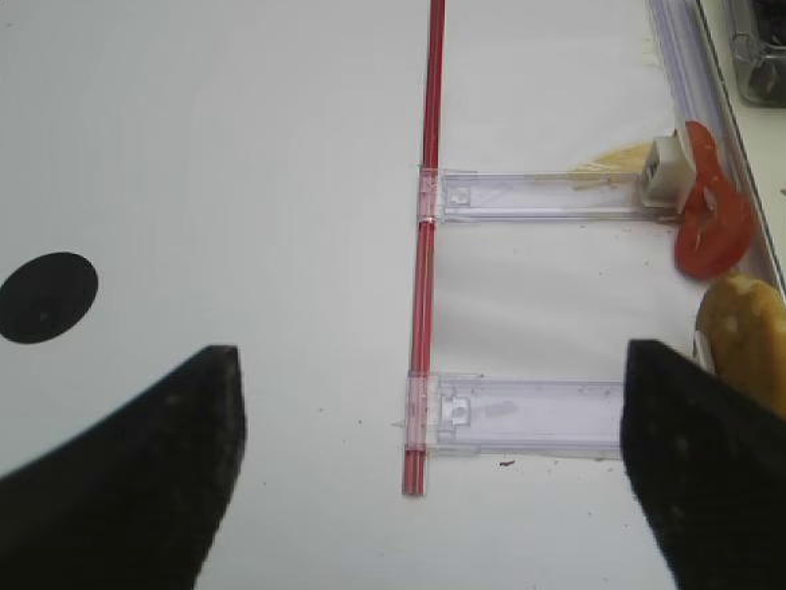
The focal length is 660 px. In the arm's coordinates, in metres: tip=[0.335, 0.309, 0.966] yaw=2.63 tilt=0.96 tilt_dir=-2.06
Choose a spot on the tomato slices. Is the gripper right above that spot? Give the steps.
Tomato slices: at (710, 214)
Where the gripper would land: (439, 560)
Error right in the picture ≈ 0.153 m
Error up in the picture ≈ 0.170 m
Picture right, in the arm's axes = (cos(yaw), sin(yaw)) = (cos(2.63), sin(2.63)) = (-0.872, 0.490)
Picture up, in the arm's axes = (-sin(yaw), cos(yaw)) = (-0.490, -0.872)
Move = error right × picture right + error up × picture up = 0.153 × (-0.872, 0.490) + 0.170 × (-0.490, -0.872) = (-0.217, -0.073) m
Target = tip + move = (0.335, 0.309) + (-0.217, -0.073) = (0.118, 0.236) m
Length of the move = √((-0.217)² + (-0.073)²) = 0.229 m
Lined up (within 0.02 m)? 0.229 ≥ 0.02, so no
